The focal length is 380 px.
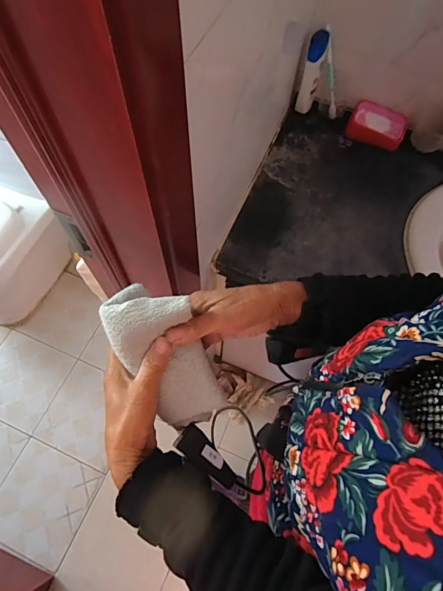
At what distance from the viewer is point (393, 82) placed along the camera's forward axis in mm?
847

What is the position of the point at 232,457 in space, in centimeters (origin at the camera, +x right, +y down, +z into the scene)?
(3.7, 56.2, 132.6)

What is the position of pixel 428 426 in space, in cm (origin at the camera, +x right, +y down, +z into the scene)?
(12.9, 8.2, 23.8)

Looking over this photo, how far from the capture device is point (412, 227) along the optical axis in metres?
0.80

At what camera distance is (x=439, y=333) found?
0.820 feet

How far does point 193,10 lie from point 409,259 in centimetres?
101.0

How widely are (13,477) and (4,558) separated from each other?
0.22 meters

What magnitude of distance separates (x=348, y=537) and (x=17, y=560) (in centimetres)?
132.7

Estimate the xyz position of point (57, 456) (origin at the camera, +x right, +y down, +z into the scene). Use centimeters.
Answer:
(-55.7, 54.6, 129.4)

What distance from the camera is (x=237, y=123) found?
3.098 ft

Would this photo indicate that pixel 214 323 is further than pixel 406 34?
No

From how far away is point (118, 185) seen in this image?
37.5 cm

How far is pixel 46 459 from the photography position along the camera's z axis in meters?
1.29

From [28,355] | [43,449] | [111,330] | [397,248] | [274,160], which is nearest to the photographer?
[111,330]

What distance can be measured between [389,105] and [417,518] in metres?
0.93

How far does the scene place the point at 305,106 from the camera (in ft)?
2.98

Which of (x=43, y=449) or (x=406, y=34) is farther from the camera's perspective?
(x=43, y=449)

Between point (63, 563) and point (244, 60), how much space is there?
1.47 metres

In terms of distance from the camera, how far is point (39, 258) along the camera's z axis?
148.6 centimetres

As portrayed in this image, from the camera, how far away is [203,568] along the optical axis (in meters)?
0.33

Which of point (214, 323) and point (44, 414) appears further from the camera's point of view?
point (44, 414)

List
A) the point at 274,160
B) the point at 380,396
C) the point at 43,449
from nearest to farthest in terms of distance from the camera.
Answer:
the point at 380,396
the point at 274,160
the point at 43,449

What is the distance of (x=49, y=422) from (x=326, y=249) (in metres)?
1.14
